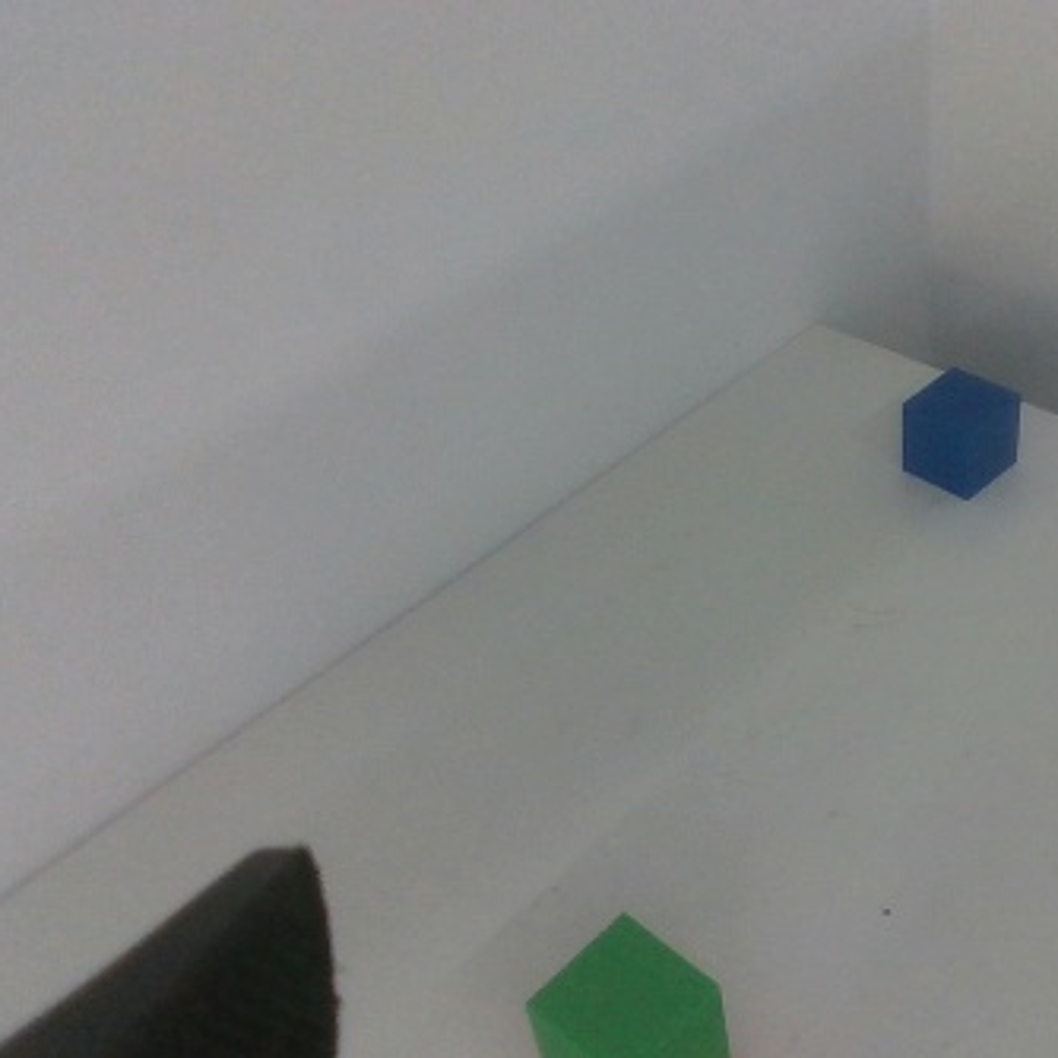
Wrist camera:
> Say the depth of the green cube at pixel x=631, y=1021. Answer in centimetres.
50.1 centimetres.
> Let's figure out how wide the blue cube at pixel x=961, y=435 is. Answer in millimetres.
75 millimetres.
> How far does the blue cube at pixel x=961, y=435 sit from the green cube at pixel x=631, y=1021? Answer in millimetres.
446 millimetres.
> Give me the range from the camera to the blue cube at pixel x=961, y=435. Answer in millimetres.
839 millimetres.
